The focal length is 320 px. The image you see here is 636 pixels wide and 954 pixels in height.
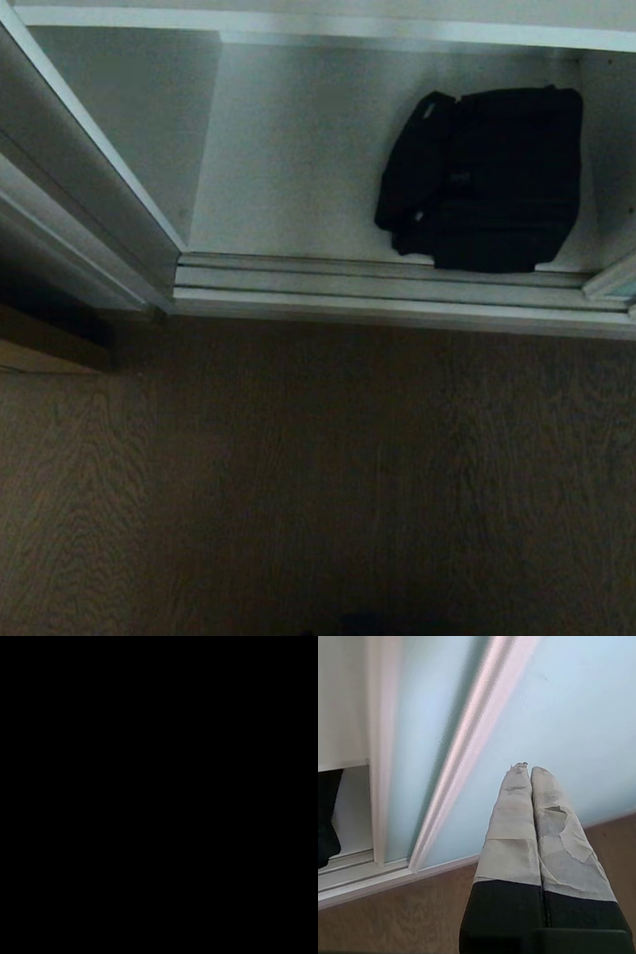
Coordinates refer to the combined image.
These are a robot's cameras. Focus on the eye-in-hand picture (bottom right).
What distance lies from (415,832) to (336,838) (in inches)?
8.87

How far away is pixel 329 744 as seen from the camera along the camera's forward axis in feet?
1.451

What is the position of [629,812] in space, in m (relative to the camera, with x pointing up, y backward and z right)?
(-0.076, -1.322, 0.657)

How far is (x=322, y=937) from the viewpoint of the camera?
2.769 ft

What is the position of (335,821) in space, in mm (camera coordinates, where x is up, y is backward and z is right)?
(-71, -878, -376)

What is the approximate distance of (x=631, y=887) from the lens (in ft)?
3.780

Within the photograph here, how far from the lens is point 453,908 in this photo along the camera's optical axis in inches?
37.88

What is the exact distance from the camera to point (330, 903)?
0.868 m

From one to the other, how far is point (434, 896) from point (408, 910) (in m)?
0.085

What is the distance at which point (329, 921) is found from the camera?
864mm

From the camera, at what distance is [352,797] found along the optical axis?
0.931 m

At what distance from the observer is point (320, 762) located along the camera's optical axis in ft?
1.441

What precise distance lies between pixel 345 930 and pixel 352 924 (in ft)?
0.070

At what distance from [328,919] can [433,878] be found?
0.975 ft
